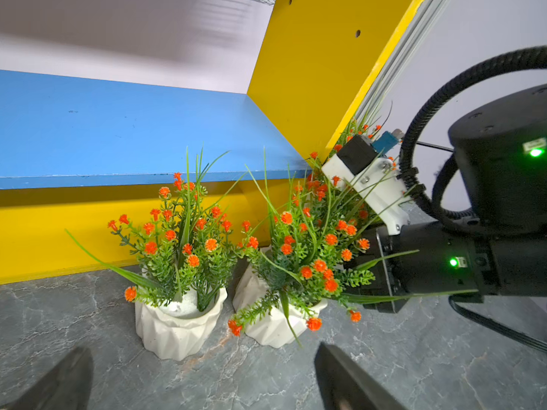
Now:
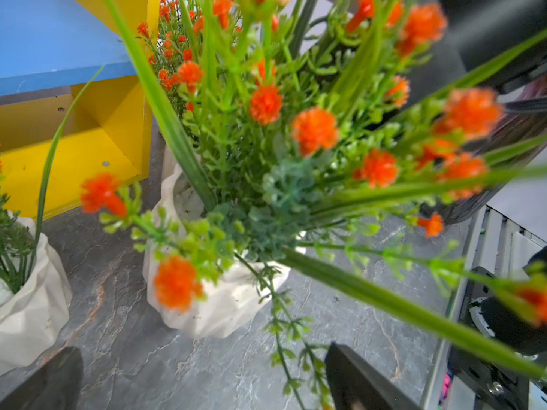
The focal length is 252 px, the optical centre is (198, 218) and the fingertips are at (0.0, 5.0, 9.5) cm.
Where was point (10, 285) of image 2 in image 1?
[197, 302]
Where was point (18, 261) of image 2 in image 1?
[210, 288]
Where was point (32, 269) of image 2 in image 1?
[216, 298]
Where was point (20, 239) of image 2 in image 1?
[223, 277]
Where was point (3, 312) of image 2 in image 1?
[202, 321]
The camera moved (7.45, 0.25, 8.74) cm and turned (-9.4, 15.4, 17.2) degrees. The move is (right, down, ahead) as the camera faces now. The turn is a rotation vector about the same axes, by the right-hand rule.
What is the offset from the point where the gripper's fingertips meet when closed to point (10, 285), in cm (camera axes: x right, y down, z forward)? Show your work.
Same point in image 1: (197, 302)
Lens distortion: small
With the camera's turn undone = (197, 302) rotated by (9.4, -15.4, -17.2) degrees = (149, 267)
Shift in x = 149 - 10 = 139 px
Pixels from centre = 149 - 198 = -49 px
Depth = (focal length * move right - pixels from centre * move ahead) / shift = (252 * 7.45 - (-49) * 8.74) / 139 = (1877.4 - (-428.26)) / 139 = 2305.66 / 139 = 16.6 cm
Right of the camera: about -12.4 cm
Down from the camera: about 4.2 cm
Offset = (right, down, depth) - fingertips = (-12.4, 4.2, 16.6) - (0.0, 5.0, 9.5) = (-12.4, -0.8, 7.1) cm
Would closing now pinch that exact spot? no
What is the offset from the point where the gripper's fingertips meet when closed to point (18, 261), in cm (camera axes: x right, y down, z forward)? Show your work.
Same point in image 1: (210, 288)
Lens distortion: small
With the camera's turn undone = (210, 288) rotated by (9.4, -15.4, -17.2) degrees = (157, 250)
Shift in x = 157 - 18 = 139 px
Pixels from centre = 157 - 198 = -41 px
Depth = (focal length * move right - pixels from centre * move ahead) / shift = (252 * 7.45 - (-41) * 8.74) / 139 = (1877.4 - (-358.34)) / 139 = 2235.74 / 139 = 16.1 cm
Right of the camera = (x - centre x) * depth / focal length = (18 - 198) * 16.1 / 252 = -11.5 cm
Down from the camera = (y - centre y) * depth / focal length = (261 - 218) * 16.1 / 252 = 2.7 cm
Offset = (right, down, depth) - fingertips = (-11.5, 2.7, 16.1) - (0.0, 5.0, 9.5) = (-11.5, -2.3, 6.6) cm
Would closing now pinch that exact spot? no
